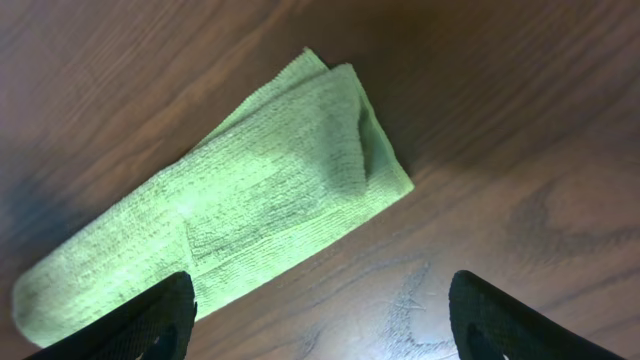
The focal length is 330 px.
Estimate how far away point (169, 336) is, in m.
0.084
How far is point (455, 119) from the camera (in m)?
0.186
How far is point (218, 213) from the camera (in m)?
0.213
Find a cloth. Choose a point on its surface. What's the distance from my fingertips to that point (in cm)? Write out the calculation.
Where the fingertips would meet: pixel (316, 297), depth: about 9.5 cm
Cloth: pixel (292, 174), depth: about 19.3 cm
Ahead = object depth - fingertip depth = 19.3 - 9.5 = 9.8 cm
Right of the fingertips: about -1.4 cm
Down from the fingertips: about -3.7 cm
Distance = sqrt(ahead^2 + right^2 + down^2) = sqrt(9.8^2 + (-1.4)^2 + (-3.7)^2) = 10.6 cm
